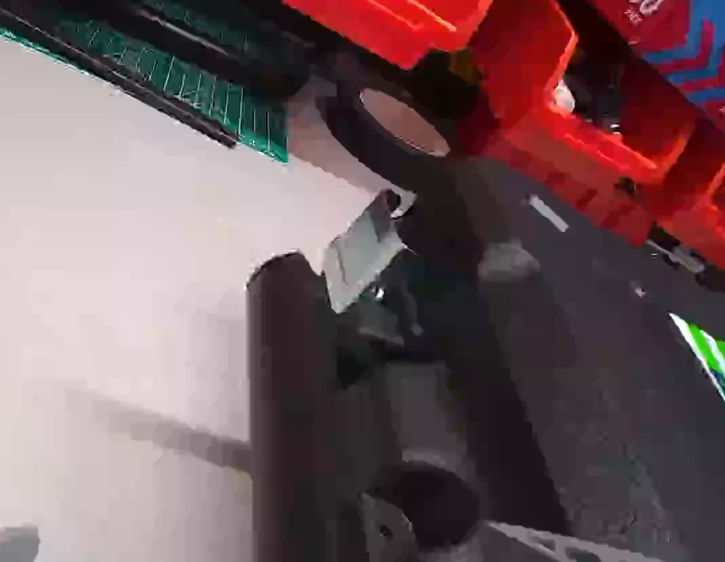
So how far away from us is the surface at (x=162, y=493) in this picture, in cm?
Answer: 19.5 cm
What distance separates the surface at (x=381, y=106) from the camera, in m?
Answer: 0.507 m
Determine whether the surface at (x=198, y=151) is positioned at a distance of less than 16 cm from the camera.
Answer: nope
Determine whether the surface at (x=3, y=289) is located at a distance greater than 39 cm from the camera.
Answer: nope
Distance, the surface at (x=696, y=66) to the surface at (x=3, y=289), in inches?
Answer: 14.3 in
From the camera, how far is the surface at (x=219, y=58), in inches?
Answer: 17.2 in
